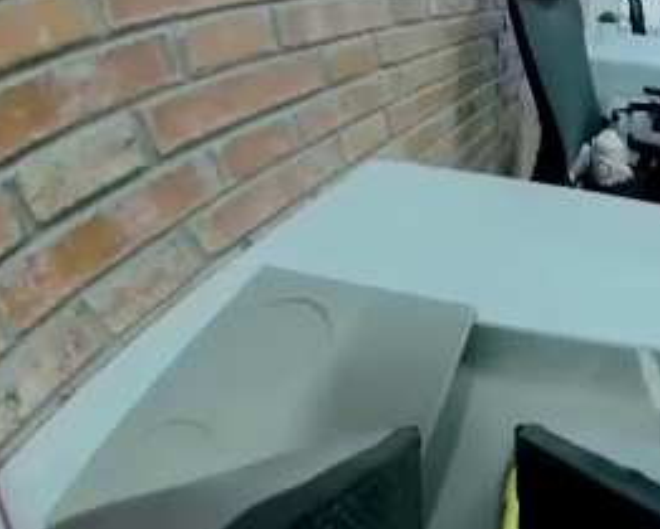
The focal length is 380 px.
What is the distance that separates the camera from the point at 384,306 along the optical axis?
9.92 inches

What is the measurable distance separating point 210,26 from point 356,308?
30.6 cm

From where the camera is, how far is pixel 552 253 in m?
0.309

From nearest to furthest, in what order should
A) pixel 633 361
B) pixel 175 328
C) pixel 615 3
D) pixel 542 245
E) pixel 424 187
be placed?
pixel 633 361
pixel 542 245
pixel 175 328
pixel 424 187
pixel 615 3

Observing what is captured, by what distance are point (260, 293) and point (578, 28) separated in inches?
42.68

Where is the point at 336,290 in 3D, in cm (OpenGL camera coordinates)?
(0.4, -1.9, -27.6)

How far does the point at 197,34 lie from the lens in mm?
340

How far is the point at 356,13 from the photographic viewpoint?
0.473 m

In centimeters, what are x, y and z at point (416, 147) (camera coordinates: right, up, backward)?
(15.3, 21.8, -67.3)

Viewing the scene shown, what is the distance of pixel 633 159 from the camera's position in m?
0.835

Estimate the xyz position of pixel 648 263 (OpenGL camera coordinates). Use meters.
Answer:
(0.281, -0.002, -0.261)

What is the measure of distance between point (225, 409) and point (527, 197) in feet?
1.219

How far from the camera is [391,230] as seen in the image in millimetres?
407

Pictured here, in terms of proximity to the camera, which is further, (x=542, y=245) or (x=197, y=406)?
(x=542, y=245)

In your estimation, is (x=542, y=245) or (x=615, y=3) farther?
(x=615, y=3)

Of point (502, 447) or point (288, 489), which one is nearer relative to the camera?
point (288, 489)

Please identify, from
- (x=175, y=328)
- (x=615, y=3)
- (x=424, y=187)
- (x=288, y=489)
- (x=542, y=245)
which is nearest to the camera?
(x=288, y=489)

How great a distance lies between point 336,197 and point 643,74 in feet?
3.624

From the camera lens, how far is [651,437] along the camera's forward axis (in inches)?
6.20

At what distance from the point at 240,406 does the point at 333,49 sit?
0.437 m

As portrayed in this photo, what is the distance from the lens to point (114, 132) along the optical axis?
318mm

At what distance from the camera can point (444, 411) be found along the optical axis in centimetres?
22.3

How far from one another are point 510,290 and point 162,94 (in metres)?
0.353
